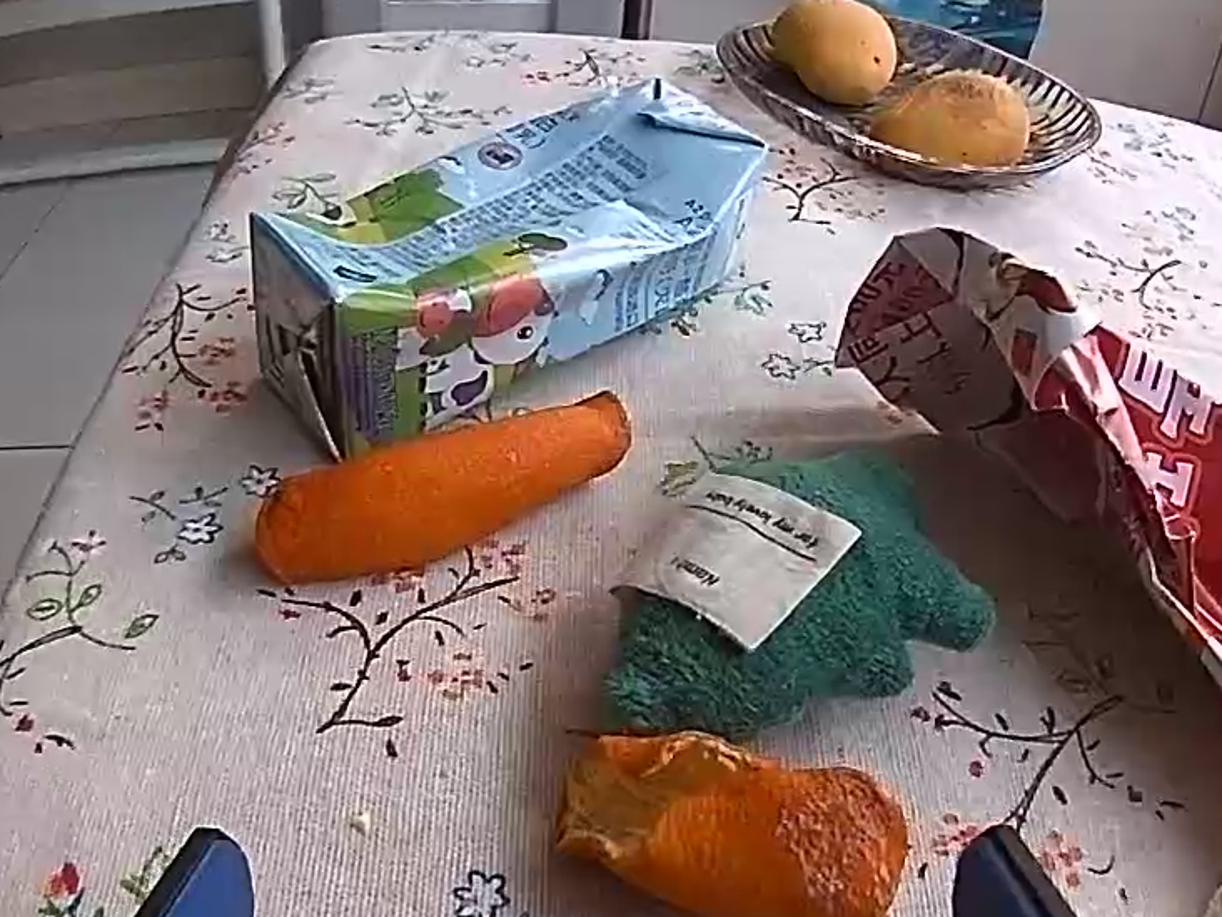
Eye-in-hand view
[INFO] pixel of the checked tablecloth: not in the image
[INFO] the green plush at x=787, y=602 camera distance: 161 millimeters
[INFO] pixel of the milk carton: x=503, y=253
